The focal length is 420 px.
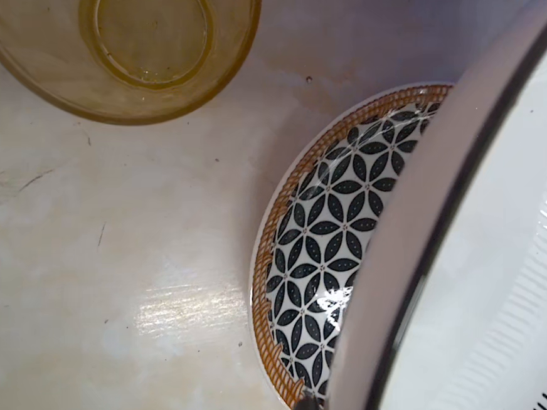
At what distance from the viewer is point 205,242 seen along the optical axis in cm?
24.5

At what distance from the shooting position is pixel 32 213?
0.228 meters

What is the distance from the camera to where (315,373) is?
23.4cm

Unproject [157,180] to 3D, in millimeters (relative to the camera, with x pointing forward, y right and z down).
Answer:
(234, -60, -13)

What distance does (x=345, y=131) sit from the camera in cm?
21.2

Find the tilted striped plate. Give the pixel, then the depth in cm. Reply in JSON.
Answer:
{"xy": [534, 250], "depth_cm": 15.5}

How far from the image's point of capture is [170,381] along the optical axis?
0.258 metres

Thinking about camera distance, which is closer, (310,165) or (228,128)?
(310,165)

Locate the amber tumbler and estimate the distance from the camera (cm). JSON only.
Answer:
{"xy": [111, 2], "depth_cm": 21.2}

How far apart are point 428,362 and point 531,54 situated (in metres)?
0.109

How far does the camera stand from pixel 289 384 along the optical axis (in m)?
0.236

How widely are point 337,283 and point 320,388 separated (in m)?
0.059

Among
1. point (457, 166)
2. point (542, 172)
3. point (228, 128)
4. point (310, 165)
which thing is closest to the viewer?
point (457, 166)

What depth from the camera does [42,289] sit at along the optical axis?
23.6 centimetres

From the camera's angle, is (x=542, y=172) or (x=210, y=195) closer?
(x=542, y=172)

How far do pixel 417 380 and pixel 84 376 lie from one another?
18.7 centimetres

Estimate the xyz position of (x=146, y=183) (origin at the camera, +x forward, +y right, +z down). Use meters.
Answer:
(0.234, -0.065, -0.011)

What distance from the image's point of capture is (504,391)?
0.170 metres

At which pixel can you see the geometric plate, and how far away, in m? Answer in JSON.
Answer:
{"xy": [326, 229], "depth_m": 0.216}

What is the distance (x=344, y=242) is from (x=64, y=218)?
143mm
